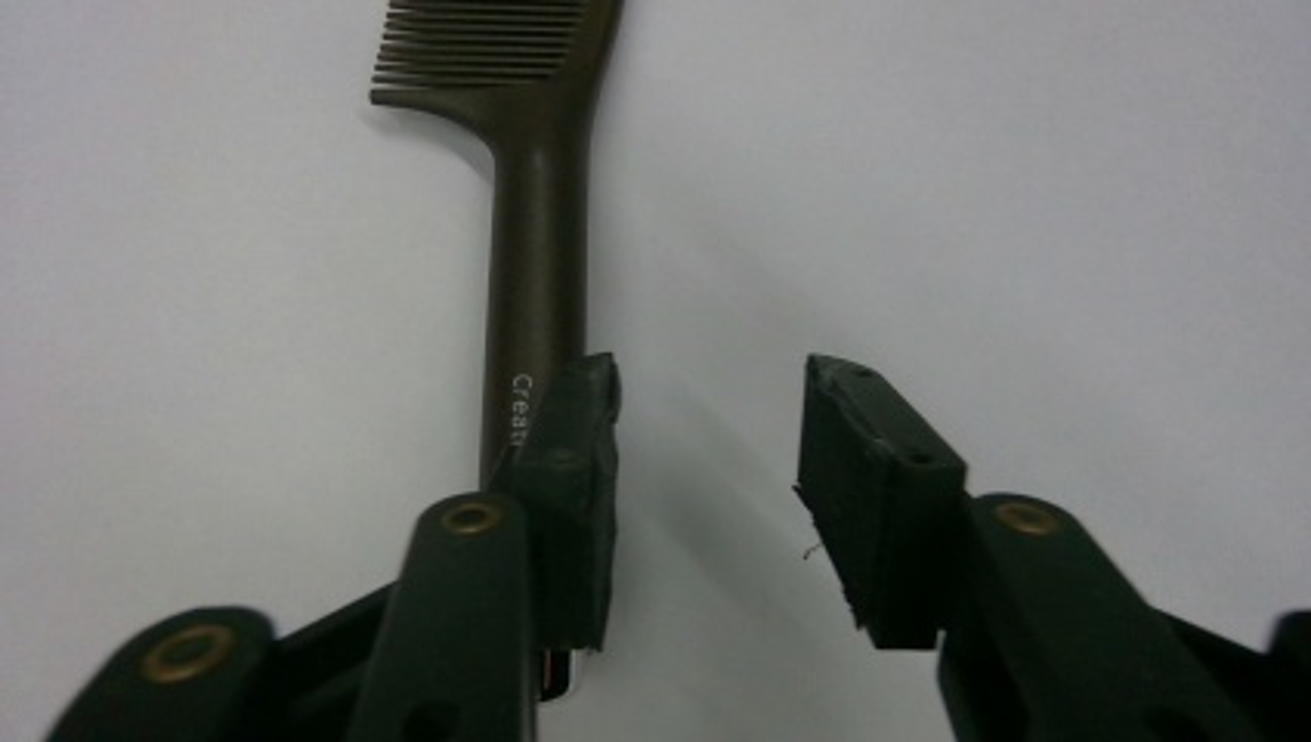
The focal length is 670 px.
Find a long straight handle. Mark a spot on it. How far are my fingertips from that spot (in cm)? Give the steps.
Where the fingertips would meet: at (707, 421), depth ≈ 11.2 cm
Long straight handle: at (539, 211), depth ≈ 12.8 cm
Forward = object depth - fingertip depth = 12.8 - 11.2 = 1.6 cm
Right of the fingertips ≈ -3.1 cm
Down from the fingertips ≈ -3.9 cm
Straight-line distance = √(forward² + right² + down²) = √(1.6² + (-3.1)² + (-3.9)²) = 5.2 cm
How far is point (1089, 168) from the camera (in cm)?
16.7
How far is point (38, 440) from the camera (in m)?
0.120
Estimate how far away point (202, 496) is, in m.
0.123
